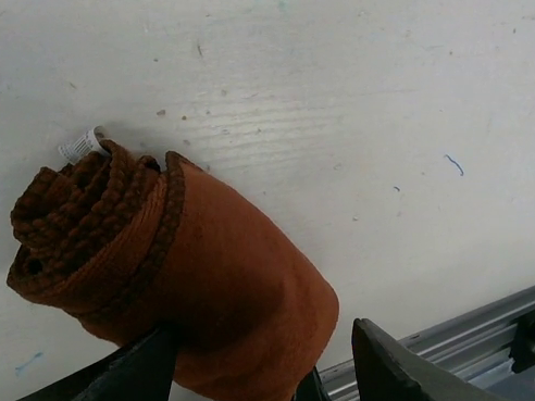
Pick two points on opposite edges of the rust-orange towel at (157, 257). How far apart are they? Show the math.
Actual size ~ 13.2 cm
Edge pixels: (30, 185), (321, 350)
Apparent size = sqrt((321 - 30)**2 + (350 - 185)**2) = 335 px
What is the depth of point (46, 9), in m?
0.14
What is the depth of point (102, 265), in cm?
13.6
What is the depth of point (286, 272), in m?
0.17
